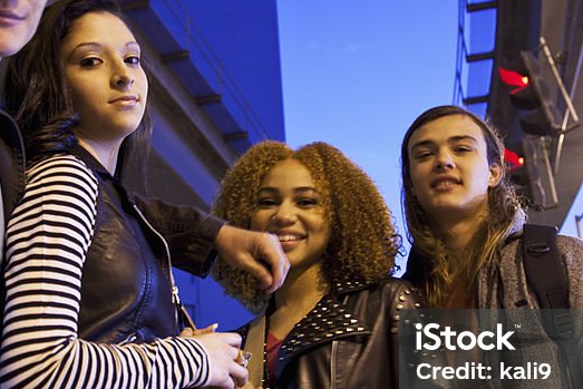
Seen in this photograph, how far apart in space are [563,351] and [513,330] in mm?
156

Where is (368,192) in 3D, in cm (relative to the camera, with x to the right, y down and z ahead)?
(28, -1, 293)

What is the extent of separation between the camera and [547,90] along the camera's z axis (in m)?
8.13

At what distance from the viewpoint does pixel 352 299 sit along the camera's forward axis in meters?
2.58

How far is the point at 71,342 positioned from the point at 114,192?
453 millimetres

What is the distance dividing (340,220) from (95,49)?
124 centimetres

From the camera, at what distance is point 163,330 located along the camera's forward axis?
163cm

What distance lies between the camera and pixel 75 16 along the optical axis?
1.91m

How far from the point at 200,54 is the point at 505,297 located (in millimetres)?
9277

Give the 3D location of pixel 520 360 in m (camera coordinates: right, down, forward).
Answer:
(0.68, 0.49, 2.36)

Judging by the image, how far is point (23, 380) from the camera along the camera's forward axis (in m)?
1.29

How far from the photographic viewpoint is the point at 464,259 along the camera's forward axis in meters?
2.77

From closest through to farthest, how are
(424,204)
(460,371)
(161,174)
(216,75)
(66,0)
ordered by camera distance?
1. (66,0)
2. (460,371)
3. (424,204)
4. (161,174)
5. (216,75)

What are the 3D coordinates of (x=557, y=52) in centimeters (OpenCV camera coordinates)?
(327, -173, 992)

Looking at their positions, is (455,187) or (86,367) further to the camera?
(455,187)

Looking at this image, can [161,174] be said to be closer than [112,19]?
No

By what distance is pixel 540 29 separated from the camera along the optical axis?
958cm

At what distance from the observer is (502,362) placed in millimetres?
2389

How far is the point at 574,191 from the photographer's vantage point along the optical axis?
41.3 feet

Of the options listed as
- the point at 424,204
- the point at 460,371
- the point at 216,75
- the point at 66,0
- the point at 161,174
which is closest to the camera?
the point at 66,0

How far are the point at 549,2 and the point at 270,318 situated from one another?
7443 millimetres

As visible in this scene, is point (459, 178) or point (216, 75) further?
point (216, 75)

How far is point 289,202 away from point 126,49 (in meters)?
1.09
